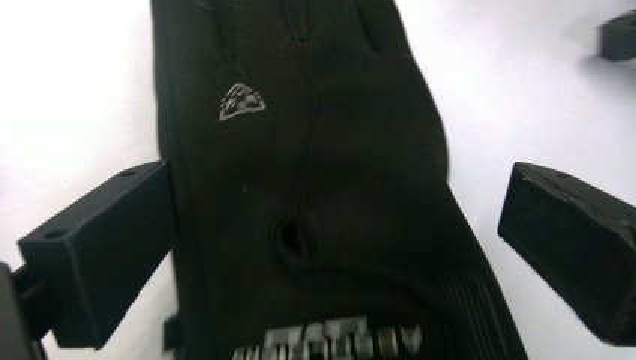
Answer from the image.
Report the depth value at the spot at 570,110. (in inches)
~5.9 inches
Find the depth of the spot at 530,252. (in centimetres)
~6.2 centimetres
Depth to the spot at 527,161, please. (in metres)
~0.140 metres
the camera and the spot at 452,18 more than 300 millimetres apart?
Nope
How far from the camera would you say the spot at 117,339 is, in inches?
~4.3 inches
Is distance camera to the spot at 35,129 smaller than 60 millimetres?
Nope
